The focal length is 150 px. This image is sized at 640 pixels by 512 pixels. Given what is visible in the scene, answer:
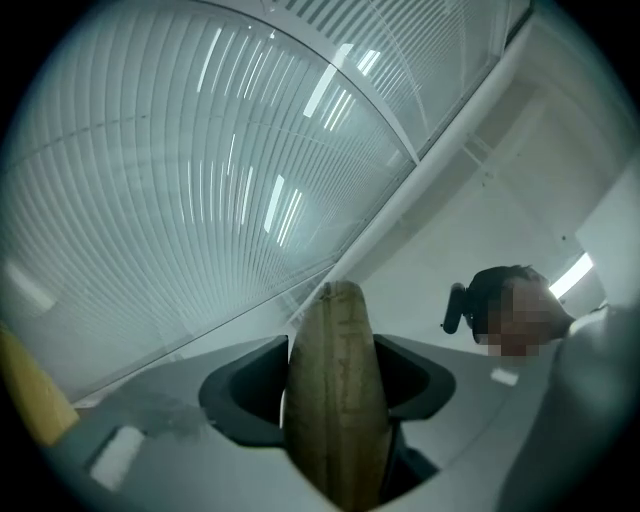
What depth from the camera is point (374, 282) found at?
2425mm

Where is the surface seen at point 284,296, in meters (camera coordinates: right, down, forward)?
(-0.315, 0.309, 1.191)

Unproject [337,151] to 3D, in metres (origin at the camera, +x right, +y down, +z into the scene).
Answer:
(0.042, -0.320, 0.393)

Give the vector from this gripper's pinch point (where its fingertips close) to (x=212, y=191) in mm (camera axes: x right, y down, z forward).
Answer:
(-232, -190, 142)

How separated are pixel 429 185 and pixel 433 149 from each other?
105.9 centimetres

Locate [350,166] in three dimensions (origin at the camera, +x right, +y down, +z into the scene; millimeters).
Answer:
(98, -334, 492)

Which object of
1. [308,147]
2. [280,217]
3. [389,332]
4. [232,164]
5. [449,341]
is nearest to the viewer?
[232,164]

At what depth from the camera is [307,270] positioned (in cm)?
113.7

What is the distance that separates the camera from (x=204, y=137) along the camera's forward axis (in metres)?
0.16

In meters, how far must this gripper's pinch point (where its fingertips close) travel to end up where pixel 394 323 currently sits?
2.80

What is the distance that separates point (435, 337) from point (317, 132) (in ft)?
9.67

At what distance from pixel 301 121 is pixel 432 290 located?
239.9 centimetres

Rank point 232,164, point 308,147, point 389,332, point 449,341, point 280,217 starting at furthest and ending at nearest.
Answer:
point 389,332 > point 449,341 > point 280,217 > point 308,147 > point 232,164

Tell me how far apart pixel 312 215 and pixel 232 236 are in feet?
1.05

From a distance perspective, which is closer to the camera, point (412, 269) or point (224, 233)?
point (224, 233)

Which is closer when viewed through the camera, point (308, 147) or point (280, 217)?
point (308, 147)

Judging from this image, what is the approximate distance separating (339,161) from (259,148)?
0.898ft

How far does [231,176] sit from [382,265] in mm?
2311

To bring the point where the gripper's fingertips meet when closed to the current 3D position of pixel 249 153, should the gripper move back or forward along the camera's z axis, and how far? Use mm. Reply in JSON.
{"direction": "forward", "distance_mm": 133}

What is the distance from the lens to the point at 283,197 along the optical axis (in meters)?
0.41

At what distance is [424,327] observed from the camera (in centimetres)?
206.1

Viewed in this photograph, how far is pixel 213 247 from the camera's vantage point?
1.189ft

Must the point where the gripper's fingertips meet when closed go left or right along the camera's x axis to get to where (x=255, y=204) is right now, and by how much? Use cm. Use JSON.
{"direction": "left", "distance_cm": 18.5}

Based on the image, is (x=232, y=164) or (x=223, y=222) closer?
(x=232, y=164)

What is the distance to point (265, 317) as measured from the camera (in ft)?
4.36

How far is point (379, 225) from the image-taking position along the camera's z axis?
4.509 ft

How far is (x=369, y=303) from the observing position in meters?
2.58
